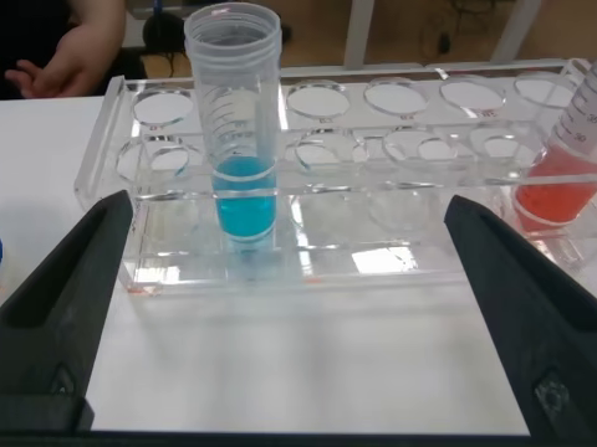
Prompt: Guess how far point (x=265, y=203) is from the lens.
Response: 17.0 cm

Prompt: Give me the range from the camera to point (x=469, y=317).
Response: 20.0 cm

Prompt: Compute the norm of the vector from point (x=123, y=261) to point (x=270, y=225).
Response: 8.2 cm

Prompt: Find the real distance, not the image one, between point (x=566, y=185) and point (x=384, y=368).
Response: 11.1 cm

Prompt: Depth reading at point (x=384, y=368)?
Response: 18.1 cm

Prompt: In this photo, does point (x=270, y=225) lie less than 10 cm from the point the shot was taken from?
Response: no

Prompt: Please tell me the depth of point (x=123, y=261) as seen from the camera.
Response: 20.1 cm

